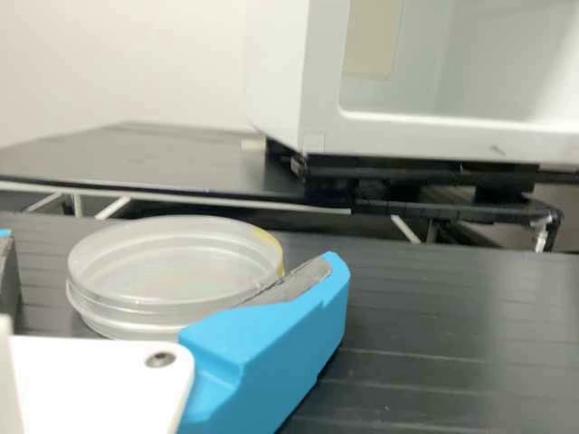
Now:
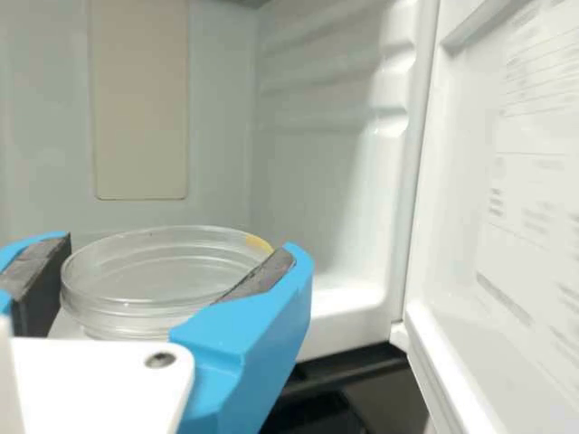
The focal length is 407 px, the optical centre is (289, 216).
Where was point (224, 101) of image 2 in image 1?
out of view
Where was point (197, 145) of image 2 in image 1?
[413, 19]
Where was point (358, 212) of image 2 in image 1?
[568, 61]
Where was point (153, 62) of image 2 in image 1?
out of view
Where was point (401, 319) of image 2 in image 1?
out of view
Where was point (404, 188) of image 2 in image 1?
out of view
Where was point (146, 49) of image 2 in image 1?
out of view
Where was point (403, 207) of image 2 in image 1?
out of view
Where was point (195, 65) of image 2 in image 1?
out of view
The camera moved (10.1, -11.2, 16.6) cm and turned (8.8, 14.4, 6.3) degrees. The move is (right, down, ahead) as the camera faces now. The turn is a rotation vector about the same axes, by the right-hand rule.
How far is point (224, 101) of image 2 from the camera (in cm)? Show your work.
Match in image 1: out of view, so can't triangulate
Depth ≈ 47.7 cm
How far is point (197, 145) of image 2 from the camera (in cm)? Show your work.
Match in image 1: (413, 19)
Lens distortion: small
Without the rotation = (413, 19) rotated by (-8.8, -14.4, -6.3) degrees = (286, 91)
Disparity in x = 286 - 197 = 89 px
Pixels from centre = 286 - 289 = -3 px
Depth = (focal length · move right - pixels from centre · move ahead) / disparity = (407 · 10.1 - (-3) · 16.6) / 89 = (4110.7 - (-49.8)) / 89 = 4160.5 / 89 = 46.7 cm
